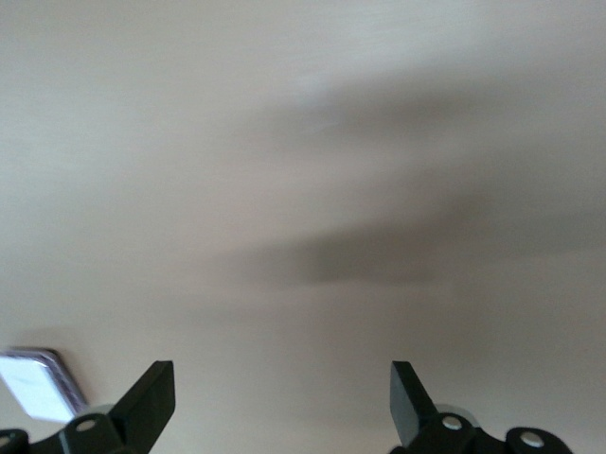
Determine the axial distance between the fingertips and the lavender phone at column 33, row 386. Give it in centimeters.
Around 20.4 centimeters.
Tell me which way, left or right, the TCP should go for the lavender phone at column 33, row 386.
Left.
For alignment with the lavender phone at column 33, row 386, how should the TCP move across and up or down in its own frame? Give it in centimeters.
27.3 centimeters to the left, 11.7 centimeters down.
